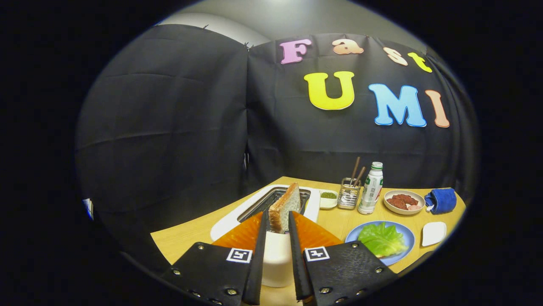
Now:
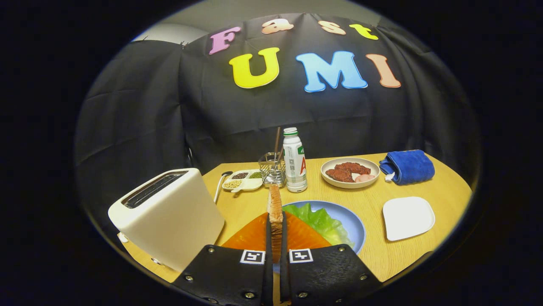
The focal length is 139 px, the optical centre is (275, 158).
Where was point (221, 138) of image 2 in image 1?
[288, 152]
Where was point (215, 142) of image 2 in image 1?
[281, 155]
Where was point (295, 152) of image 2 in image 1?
[378, 183]
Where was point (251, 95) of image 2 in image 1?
[326, 117]
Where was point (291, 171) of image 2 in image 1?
[369, 197]
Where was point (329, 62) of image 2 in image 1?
[397, 96]
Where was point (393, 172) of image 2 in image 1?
[432, 205]
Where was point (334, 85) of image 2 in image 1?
[400, 121]
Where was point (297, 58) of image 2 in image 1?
[369, 87]
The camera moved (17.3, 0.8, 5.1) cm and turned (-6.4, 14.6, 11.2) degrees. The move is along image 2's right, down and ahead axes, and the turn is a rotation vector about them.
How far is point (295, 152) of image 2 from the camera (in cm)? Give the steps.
Match in image 1: (378, 183)
Lens distortion: too large to triangulate
Depth by eye ≈ 35.7 cm
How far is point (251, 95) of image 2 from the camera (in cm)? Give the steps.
Match in image 1: (326, 117)
Lens distortion: too large to triangulate
Depth by eye ≈ 68.9 cm
